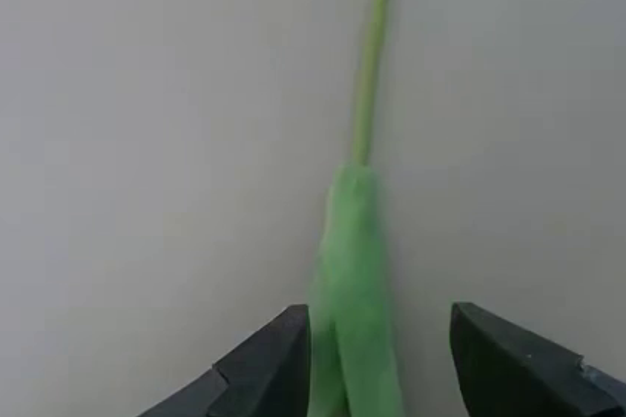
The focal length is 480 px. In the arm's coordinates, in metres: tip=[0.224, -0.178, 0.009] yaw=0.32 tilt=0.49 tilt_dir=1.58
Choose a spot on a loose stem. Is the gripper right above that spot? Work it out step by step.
Loose stem: pixel (353, 345)
Going straight down, the gripper lands at: (370, 329)
Offset right in the image ≈ -0.004 m
Offset up in the image ≈ -0.004 m
Image right, in the arm's axes = (cos(yaw), sin(yaw)) = (cos(0.32), sin(0.32)) = (0.949, 0.315)
Image up, in the arm's axes = (-sin(yaw), cos(yaw)) = (-0.315, 0.949)
Move = offset right * image right + offset up * image up = -0.004 * (0.949, 0.315) + (-0.004) * (-0.315, 0.949) = (-0.003, -0.005) m
New position = tip + move = (0.224, -0.178) + (-0.003, -0.005) = (0.221, -0.183) m
Distance to move = sqrt((-0.003)^2 + (-0.005)^2) = 0.006 m
Lined up (within 0.02 m)? 0.006 < 0.02, so yes
